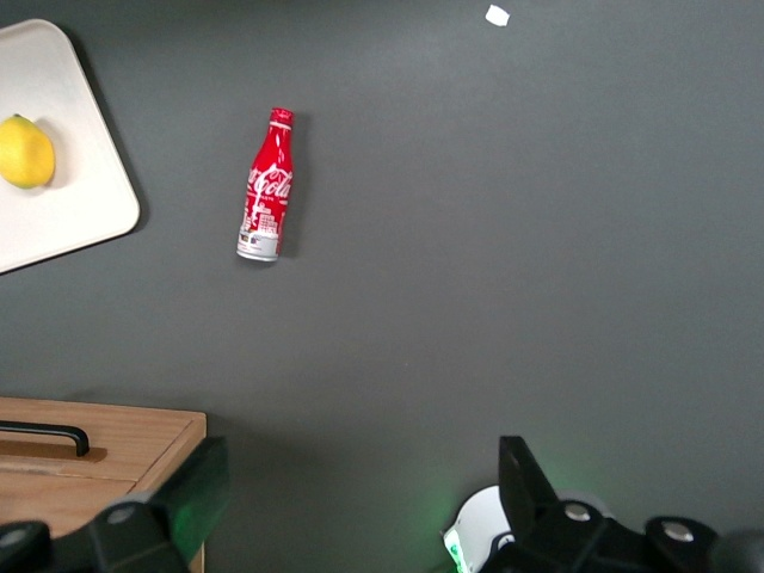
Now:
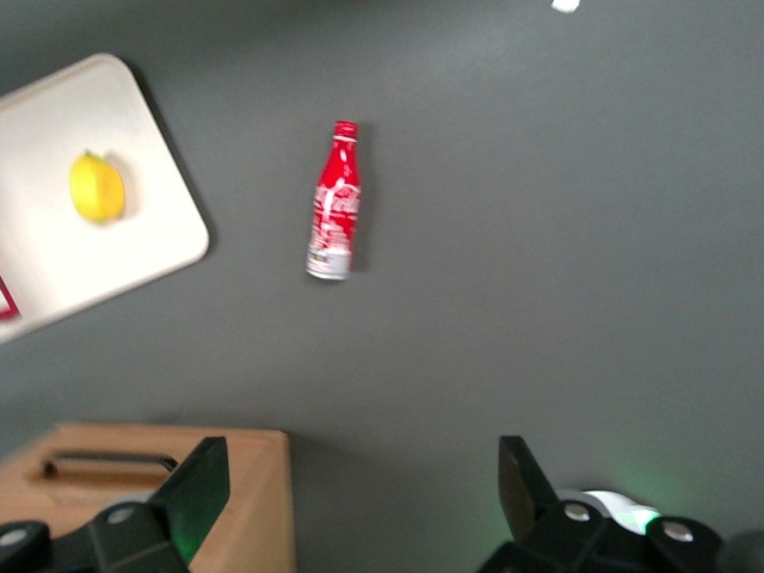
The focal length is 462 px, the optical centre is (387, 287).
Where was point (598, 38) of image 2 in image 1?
[525, 54]
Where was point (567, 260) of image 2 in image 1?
[489, 260]
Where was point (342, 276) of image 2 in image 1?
[268, 258]
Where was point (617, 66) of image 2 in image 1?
[541, 81]
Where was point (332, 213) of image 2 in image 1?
[262, 195]
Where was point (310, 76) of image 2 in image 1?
[252, 63]
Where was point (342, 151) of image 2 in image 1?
[276, 136]
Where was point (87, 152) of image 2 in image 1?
[17, 116]
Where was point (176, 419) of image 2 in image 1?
[93, 395]
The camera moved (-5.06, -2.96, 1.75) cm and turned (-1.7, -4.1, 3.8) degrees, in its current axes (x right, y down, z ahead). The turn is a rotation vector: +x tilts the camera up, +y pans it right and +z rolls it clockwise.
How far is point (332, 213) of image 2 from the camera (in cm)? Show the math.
Match in image 1: (262, 195)
Lens distortion: small
Corrected for the turn = (262, 195) rotated by (1.7, 4.1, -3.8) degrees = (290, 190)
Shift in x = 290 - 332 = -42 px
Pixels from centre = 290 - 387 = -97 px
Depth = (focal length * move right - pixels from centre * move ahead) / shift = (462 * (-5.06) - (-97) * 1.75) / (-42) = (-2337.72 - (-169.75)) / (-42) = -2167.97 / (-42) = 51.6 cm
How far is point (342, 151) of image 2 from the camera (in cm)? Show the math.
Match in image 1: (276, 136)
Lens distortion: small
Corrected for the turn = (276, 136) rotated by (1.7, 4.1, -3.8) degrees = (299, 130)
Shift in x = 299 - 342 = -43 px
Pixels from centre = 299 - 387 = -88 px
Depth = (focal length * move right - pixels from centre * move ahead) / shift = (462 * (-5.06) - (-88) * 1.75) / (-43) = (-2337.72 - (-154)) / (-43) = -2183.72 / (-43) = 50.8 cm
